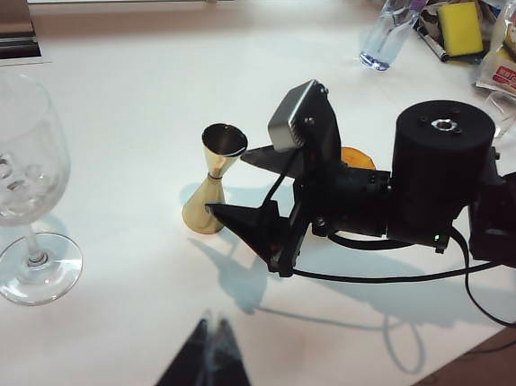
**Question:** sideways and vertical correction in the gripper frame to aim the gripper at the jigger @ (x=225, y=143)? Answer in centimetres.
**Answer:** 1.9 to the left and 8.2 down

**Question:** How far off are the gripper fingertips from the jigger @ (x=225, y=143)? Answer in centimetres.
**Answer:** 29.4

